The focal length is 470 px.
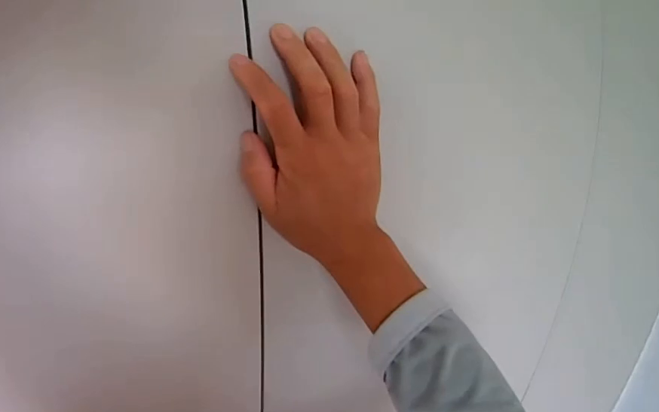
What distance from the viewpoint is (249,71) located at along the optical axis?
30.9 centimetres

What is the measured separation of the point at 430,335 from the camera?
1.038ft

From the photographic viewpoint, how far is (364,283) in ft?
1.128

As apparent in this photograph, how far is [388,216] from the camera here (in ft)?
1.259

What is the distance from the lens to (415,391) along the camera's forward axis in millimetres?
305

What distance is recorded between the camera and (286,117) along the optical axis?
314mm

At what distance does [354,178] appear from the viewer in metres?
0.346

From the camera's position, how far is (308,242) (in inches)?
13.80

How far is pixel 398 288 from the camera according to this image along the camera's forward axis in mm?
342
